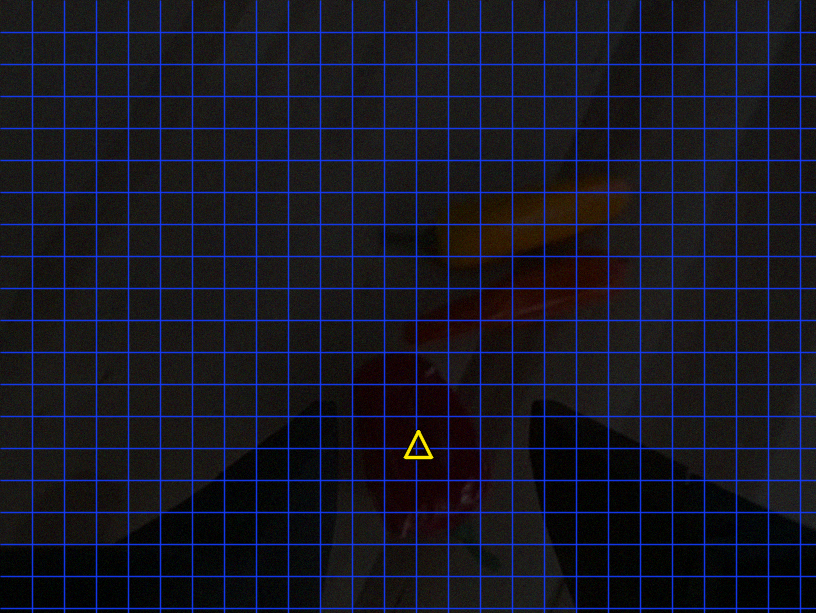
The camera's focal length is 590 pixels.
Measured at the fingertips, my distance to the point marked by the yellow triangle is 17 mm.
